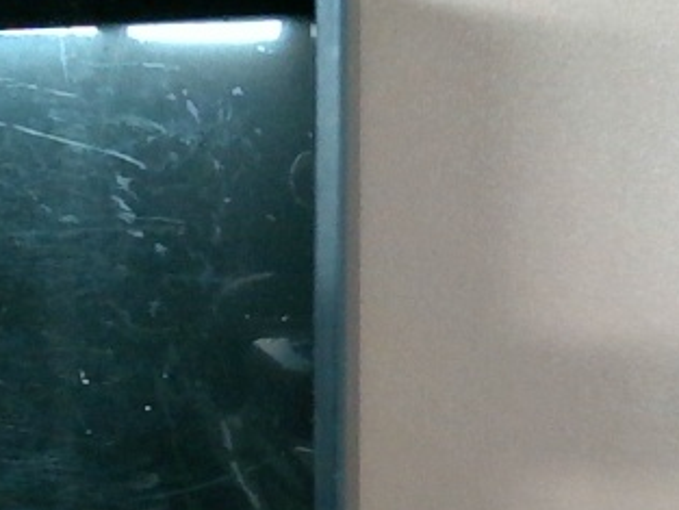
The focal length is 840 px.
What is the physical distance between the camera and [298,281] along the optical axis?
0.629 ft

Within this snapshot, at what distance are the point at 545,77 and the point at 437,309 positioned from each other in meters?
0.059

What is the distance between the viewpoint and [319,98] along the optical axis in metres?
0.108

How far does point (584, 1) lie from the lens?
192 mm

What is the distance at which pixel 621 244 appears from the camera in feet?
0.638

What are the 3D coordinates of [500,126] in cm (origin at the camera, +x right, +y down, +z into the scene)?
(3.7, -2.9, 19.6)

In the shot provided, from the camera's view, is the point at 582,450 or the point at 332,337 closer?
the point at 332,337

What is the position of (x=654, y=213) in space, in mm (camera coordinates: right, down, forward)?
(73, -10, 193)

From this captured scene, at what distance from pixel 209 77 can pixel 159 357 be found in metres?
0.064

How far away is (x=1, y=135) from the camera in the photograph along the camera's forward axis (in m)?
0.197

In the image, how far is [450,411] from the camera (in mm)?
202

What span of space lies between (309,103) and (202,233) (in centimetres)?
3.7

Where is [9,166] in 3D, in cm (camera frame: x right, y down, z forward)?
(-7.4, -1.9, 19.7)

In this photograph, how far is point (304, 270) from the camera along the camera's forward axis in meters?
0.191

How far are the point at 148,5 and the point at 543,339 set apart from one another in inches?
4.61

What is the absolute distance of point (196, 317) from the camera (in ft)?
0.636

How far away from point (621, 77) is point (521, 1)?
28 mm

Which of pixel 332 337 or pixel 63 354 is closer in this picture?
pixel 332 337

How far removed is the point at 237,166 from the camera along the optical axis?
19.2 centimetres
